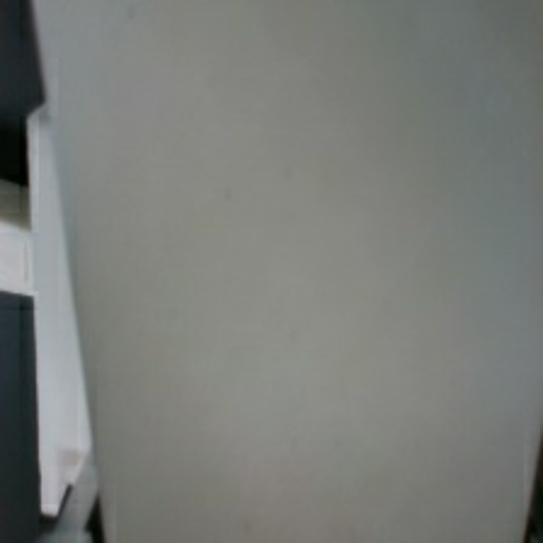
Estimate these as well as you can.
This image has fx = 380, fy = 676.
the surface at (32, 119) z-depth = 20.1 cm.
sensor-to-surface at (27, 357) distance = 23.0 cm.
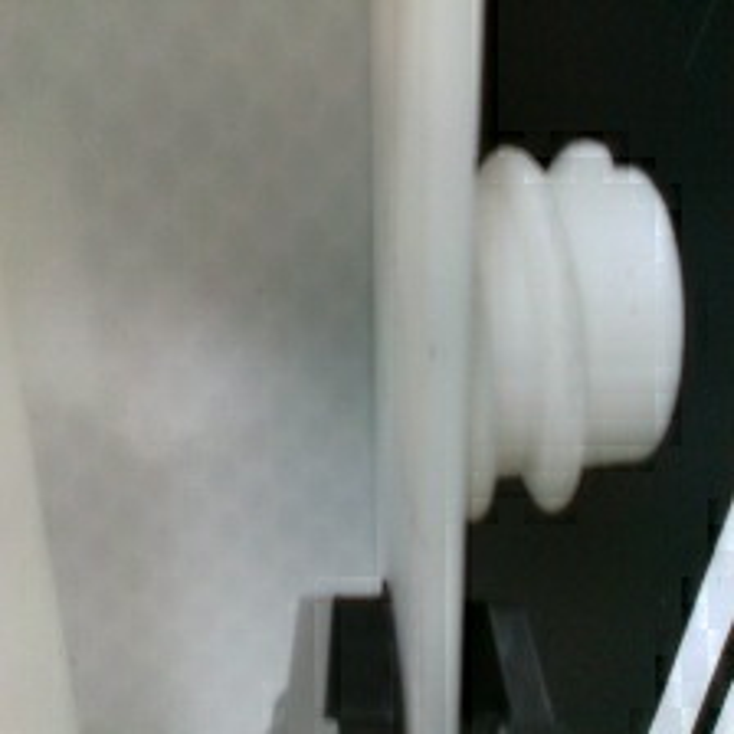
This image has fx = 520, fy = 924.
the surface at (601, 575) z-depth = 11.4 cm.
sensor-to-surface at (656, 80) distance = 9.2 cm.
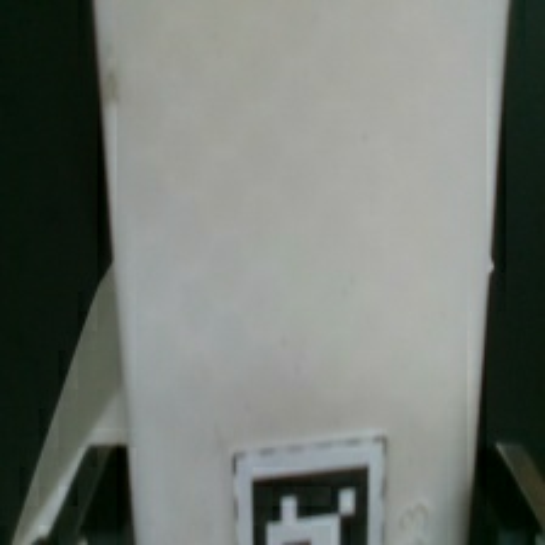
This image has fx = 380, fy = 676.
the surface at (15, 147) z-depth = 20.2 cm.
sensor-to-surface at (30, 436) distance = 22.2 cm.
